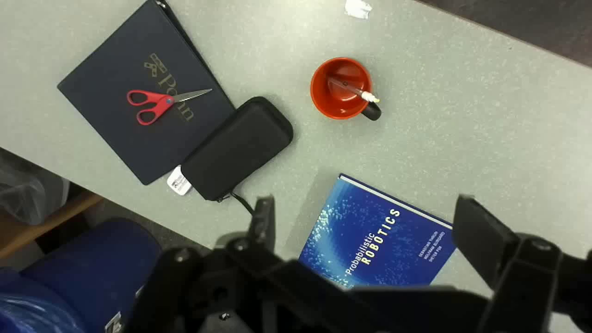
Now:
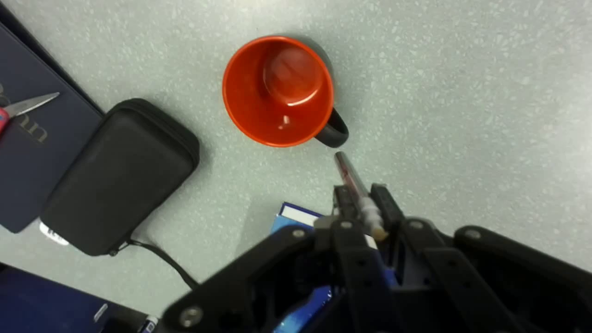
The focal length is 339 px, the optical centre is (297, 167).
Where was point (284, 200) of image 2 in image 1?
[341, 171]
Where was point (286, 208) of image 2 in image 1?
[341, 176]
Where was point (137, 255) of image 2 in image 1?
[229, 207]
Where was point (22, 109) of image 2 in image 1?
[184, 98]
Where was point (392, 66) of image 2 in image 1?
[419, 89]
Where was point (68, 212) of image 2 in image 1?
[201, 166]
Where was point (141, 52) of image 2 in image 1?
[266, 70]
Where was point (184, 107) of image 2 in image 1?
[286, 105]
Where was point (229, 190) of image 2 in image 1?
[304, 162]
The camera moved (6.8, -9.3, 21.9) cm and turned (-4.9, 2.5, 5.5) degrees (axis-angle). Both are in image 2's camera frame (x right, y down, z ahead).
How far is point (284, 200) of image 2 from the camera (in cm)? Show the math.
Same point in image 1: (341, 171)
Lens distortion: small
With the camera's turn undone = (341, 171) rotated by (4.9, -2.5, -5.5) degrees = (325, 139)
Shift in y = 139 − 200 = -61 px
Pixels from centre = 139 − 167 = -28 px
Depth = (focal length × move down − pixels from centre × move ahead) ÷ shift = (339 × (-9.3) − (-28) × 21.9) ÷ (-61) = (-3152.7 − (-613.2)) ÷ (-61) = -2539.5 ÷ (-61) = 41.6 cm
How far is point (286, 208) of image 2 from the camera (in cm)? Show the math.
Same point in image 1: (341, 176)
Lens distortion: small
With the camera's turn undone = (341, 176) rotated by (4.9, -2.5, -5.5) degrees = (325, 144)
Shift in y = 144 − 208 = -64 px
Pixels from centre = 144 − 167 = -23 px
Depth = (focal length × move down − pixels from centre × move ahead) ÷ shift = (339 × (-9.3) − (-23) × 21.9) ÷ (-64) = (-3152.7 − (-503.7)) ÷ (-64) = -2649 ÷ (-64) = 41.4 cm
